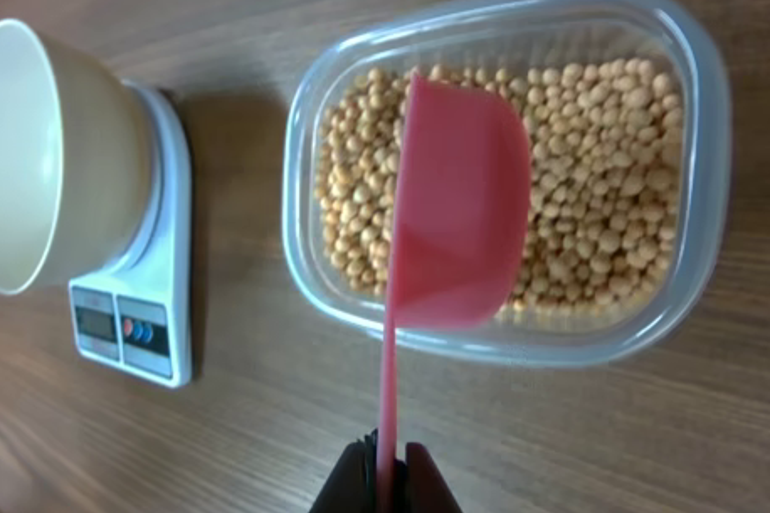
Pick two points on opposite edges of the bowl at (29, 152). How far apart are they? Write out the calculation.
Physical span ≈ 13.8 cm
Edge pixels: (52, 41), (52, 283)
Span in the image = 283 - 41 = 242 px
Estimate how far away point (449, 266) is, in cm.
13.0
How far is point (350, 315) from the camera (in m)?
0.215
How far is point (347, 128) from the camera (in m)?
0.223
